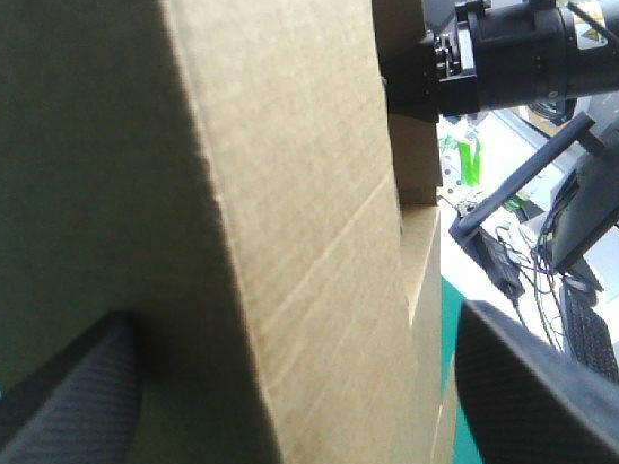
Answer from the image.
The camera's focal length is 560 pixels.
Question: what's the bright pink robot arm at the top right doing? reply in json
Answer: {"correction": "the robot arm at the top right is black, not bright pink", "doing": "reaching in beside the cardboard"}

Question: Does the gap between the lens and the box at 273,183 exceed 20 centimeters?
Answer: No.

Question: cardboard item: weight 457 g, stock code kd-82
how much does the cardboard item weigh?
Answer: it weighs 457 g.

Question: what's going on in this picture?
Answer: a close-up of brown cardboard fills much of the view between dark blurry gripper fingers, with a black robot arm and some cables in the background.

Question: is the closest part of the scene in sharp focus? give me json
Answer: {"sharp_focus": false, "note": "the nearest surfaces look soft and blurry"}

